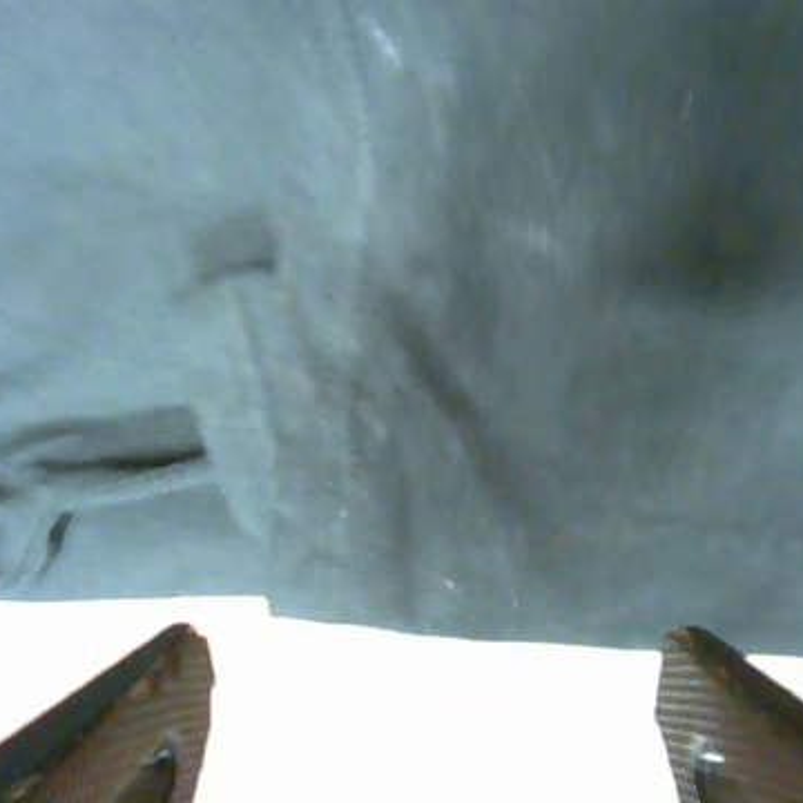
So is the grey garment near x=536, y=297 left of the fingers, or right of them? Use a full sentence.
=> To bring the tool in line with the grey garment near x=536, y=297, nudge it right.
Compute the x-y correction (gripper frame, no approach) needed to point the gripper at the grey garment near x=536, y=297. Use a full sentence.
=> The gripper should go 2.4 cm to the right and 2.2 cm up.
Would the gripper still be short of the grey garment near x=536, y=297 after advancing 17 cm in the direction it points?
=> no
